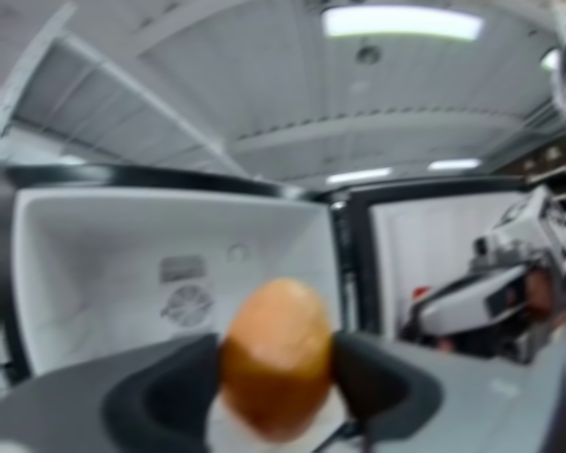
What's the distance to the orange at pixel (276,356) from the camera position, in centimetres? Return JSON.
{"estimate_cm": 7.4}
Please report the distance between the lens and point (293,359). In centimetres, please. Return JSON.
{"estimate_cm": 7.4}
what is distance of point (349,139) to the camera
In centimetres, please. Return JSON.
{"estimate_cm": 266.4}
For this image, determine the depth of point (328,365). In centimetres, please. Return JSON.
{"estimate_cm": 8.1}
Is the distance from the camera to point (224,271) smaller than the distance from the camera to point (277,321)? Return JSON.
{"estimate": false}
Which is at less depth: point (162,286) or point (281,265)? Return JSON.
{"estimate": "point (162,286)"}
